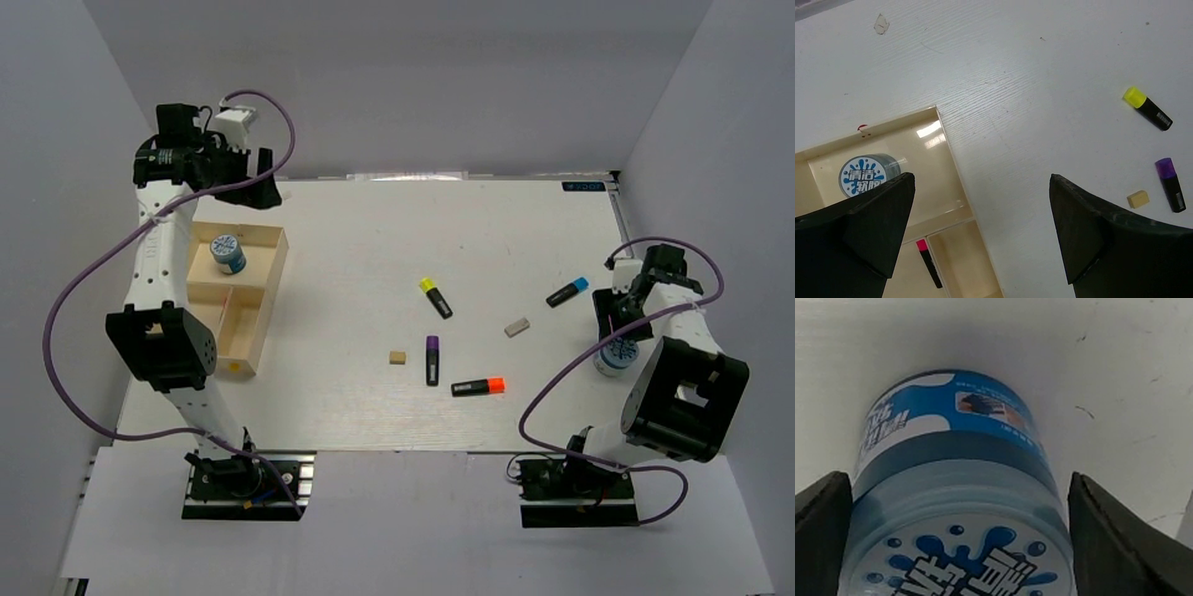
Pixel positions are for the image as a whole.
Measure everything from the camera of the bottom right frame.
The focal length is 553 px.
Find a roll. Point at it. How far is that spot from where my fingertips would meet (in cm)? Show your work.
Where the fingertips would meet: at (960, 486), depth ≈ 14.9 cm
Roll: at (956, 564), depth ≈ 13.8 cm
Forward = object depth - fingertip depth = 13.8 - 14.9 = -1.1 cm
Right of the fingertips ≈ -0.1 cm
Down from the fingertips ≈ 1.8 cm
Total distance = sqrt(forward^2 + right^2 + down^2) = sqrt((-1.1)^2 + (-0.1)^2 + 1.8^2) = 2.1 cm
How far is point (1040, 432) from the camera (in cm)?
20.1
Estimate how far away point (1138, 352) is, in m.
0.188
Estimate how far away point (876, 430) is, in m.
0.170
